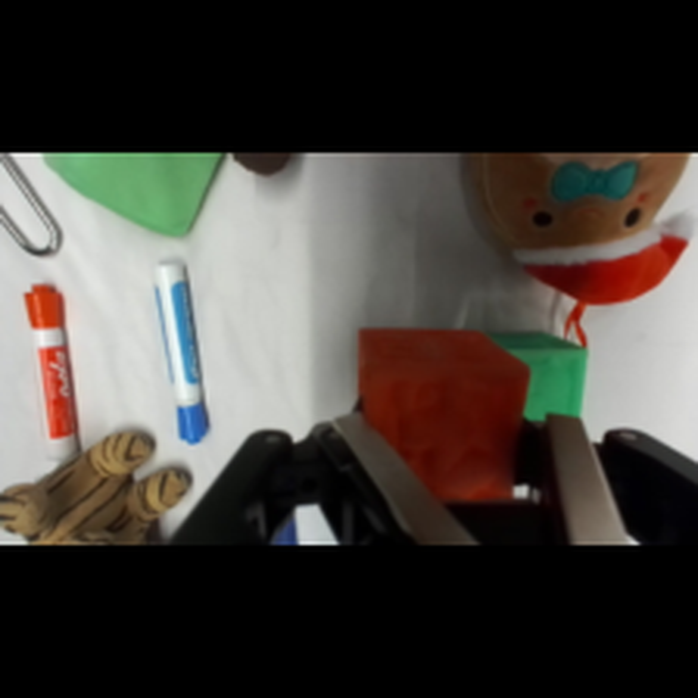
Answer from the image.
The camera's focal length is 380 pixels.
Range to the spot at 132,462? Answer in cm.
26.4 centimetres
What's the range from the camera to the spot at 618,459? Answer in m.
0.105 metres
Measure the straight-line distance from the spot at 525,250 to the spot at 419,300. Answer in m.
0.073 metres
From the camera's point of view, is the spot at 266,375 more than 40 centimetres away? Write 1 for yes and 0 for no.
0
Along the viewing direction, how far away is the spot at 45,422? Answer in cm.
26.7 centimetres
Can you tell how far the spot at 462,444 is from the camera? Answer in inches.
4.8 inches
